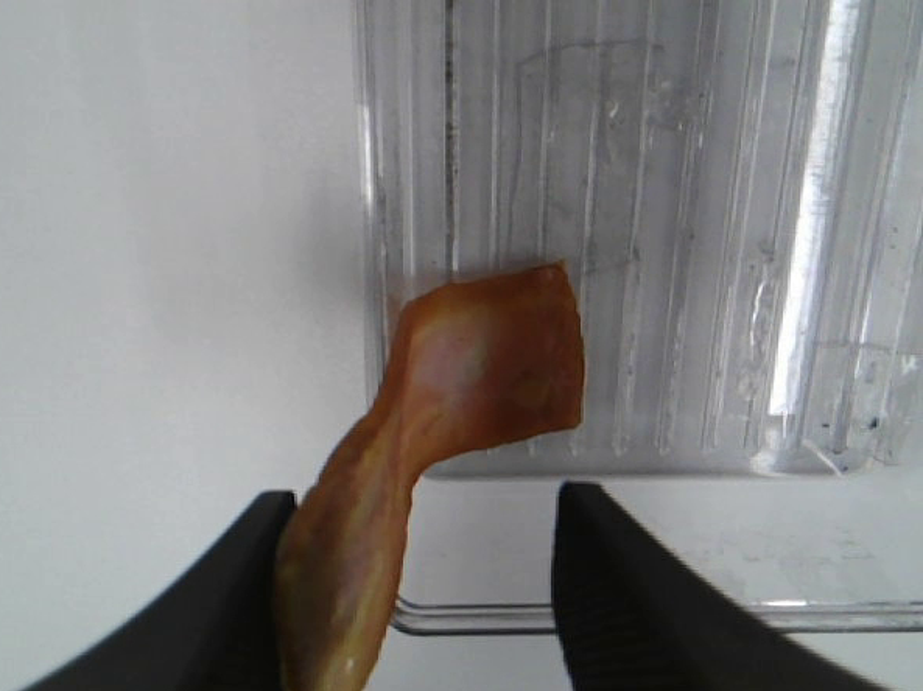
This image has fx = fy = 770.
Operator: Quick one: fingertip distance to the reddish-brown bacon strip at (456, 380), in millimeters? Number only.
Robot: 69
